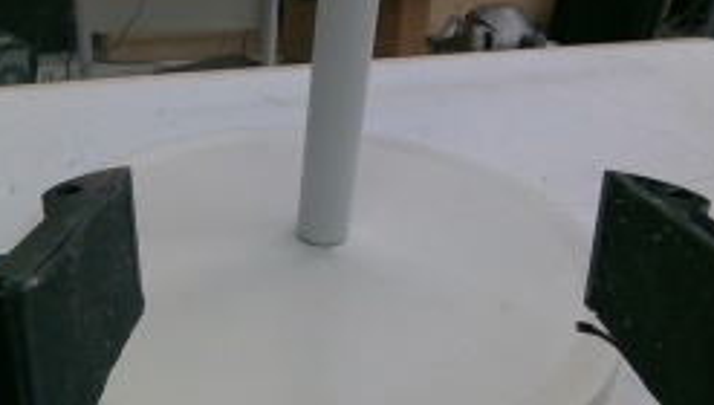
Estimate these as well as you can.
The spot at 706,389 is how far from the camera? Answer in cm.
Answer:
Approx. 8 cm.
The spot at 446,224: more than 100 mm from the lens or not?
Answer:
Yes.
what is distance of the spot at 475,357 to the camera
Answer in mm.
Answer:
Approx. 185 mm.
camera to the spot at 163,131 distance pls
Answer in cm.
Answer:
Approx. 33 cm.
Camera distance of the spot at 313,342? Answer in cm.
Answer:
Approx. 18 cm.
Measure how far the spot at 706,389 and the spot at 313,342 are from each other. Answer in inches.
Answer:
Approx. 5 in.
